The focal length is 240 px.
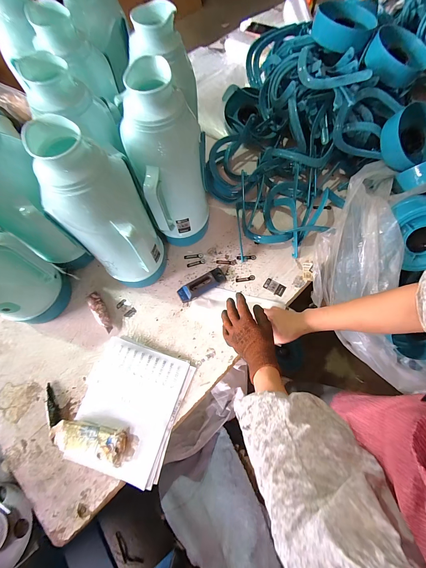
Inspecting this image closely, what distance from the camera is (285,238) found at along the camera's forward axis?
657 millimetres

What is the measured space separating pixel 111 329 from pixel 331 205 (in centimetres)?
73.9

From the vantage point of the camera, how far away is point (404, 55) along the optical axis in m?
0.609

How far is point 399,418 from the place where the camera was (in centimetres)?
48.1

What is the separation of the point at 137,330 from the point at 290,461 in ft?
1.499

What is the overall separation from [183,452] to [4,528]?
382mm

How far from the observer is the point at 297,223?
0.719 m

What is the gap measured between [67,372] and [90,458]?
0.199 metres

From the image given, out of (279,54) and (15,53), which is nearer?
(15,53)

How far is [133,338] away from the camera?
1.975 ft

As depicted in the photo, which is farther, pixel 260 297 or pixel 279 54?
pixel 279 54

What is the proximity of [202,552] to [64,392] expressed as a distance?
50.5 cm

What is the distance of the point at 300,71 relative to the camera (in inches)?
26.50

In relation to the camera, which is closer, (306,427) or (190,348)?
(306,427)

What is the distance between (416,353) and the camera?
568mm

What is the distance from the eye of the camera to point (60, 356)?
590mm

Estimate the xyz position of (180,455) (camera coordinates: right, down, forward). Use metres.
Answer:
(-0.089, 0.474, 0.652)

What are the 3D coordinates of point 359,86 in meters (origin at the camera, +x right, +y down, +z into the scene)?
(0.377, -0.509, 0.607)

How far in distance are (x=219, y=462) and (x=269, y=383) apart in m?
0.447

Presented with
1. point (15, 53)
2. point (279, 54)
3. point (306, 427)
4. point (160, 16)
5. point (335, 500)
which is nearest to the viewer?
point (335, 500)

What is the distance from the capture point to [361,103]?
673mm

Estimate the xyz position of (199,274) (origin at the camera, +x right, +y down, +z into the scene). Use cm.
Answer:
(-3.7, -2.8, 66.5)

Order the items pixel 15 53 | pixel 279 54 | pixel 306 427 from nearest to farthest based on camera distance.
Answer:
pixel 306 427 < pixel 15 53 < pixel 279 54
